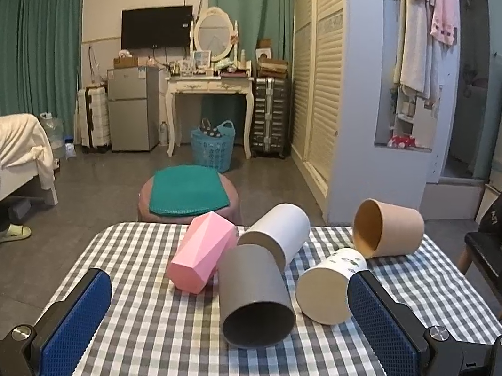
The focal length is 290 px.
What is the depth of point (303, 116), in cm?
221.2
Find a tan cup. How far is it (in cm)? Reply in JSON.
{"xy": [386, 229], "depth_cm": 34.2}
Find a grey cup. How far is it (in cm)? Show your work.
Location: (258, 316)
Edge pixels: (218, 300), (287, 291)
Apparent span = sqrt((287 - 218)**2 + (300 - 291)**2) = 70 px
Physical span ~ 6.5 cm
Depth = focal length * physical span / apparent span = 290 * 6.5 / 70 = 26.9 cm
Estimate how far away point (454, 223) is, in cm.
147.5
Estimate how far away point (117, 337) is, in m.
0.258
